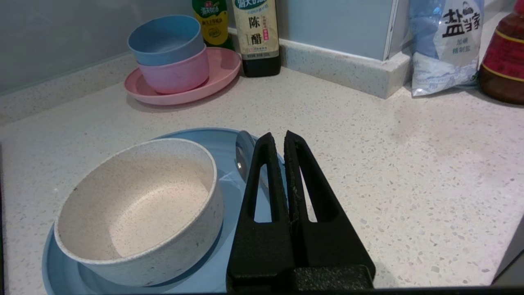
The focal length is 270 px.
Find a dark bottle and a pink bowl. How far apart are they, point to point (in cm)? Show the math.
Dark bottle: at (250, 21), depth ≈ 39.4 cm
Pink bowl: at (173, 78), depth ≈ 39.7 cm
Gap in the image plane ≈ 14.2 cm
Depth gap = 39.7 − 39.4 = 0.3 cm
Distance = √(gap in the image plane² + depth gap²) = √(14.2² + 0.3²) = 14.2 cm
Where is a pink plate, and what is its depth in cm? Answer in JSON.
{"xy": [224, 58], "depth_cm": 49.8}
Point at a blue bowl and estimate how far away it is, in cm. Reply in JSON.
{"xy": [166, 40], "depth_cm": 44.6}
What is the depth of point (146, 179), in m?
0.24
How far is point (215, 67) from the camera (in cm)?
49.3
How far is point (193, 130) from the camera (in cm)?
29.7
